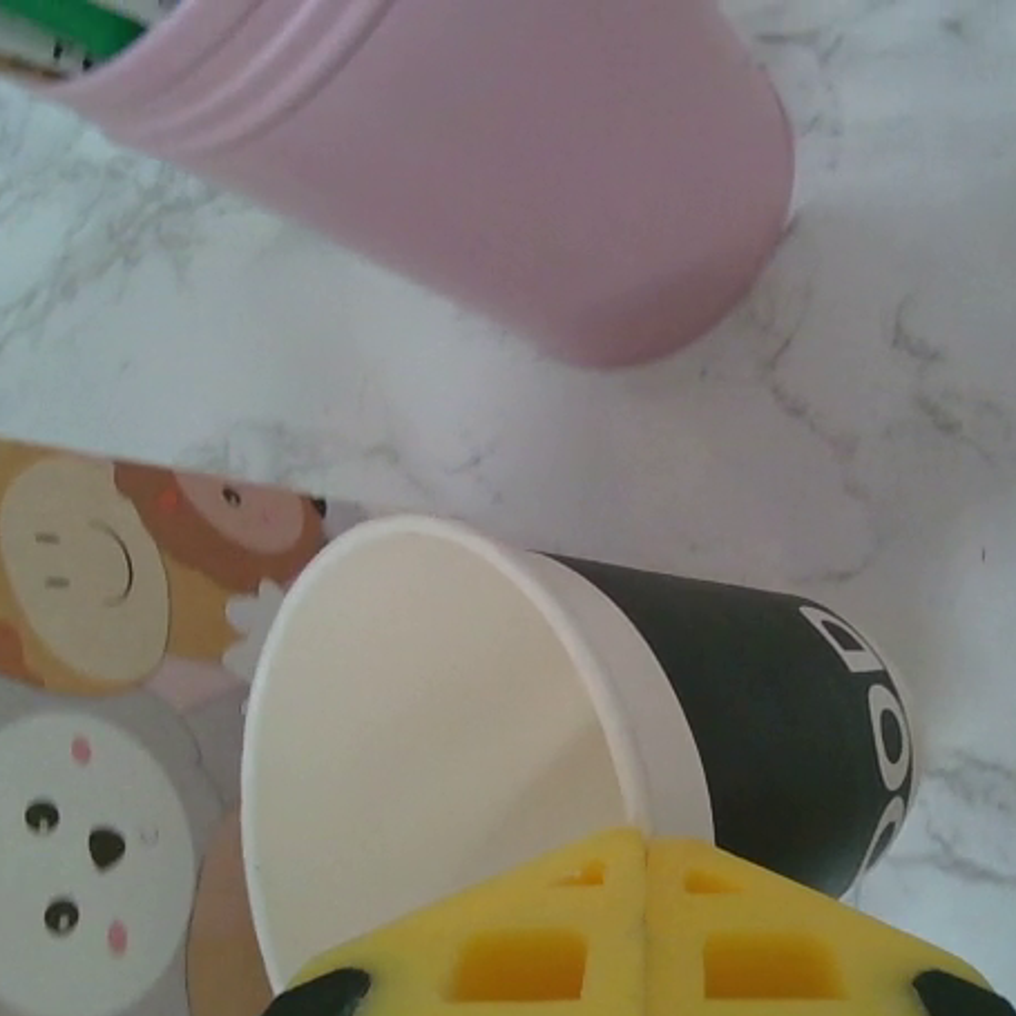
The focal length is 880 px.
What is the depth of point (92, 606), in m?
0.17
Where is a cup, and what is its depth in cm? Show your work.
Pixel: (470, 704)
Opposite edges: (245, 768), (881, 660)
Span in pixels = √((881 − 245)² + (768 − 660)²) = 645 px
Real span ≈ 11.4 cm
Distance = focal length × real span ÷ span in pixels = 880 × 11.4 ÷ 645 = 15.6 cm
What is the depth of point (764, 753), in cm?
12.0
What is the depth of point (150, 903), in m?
0.15
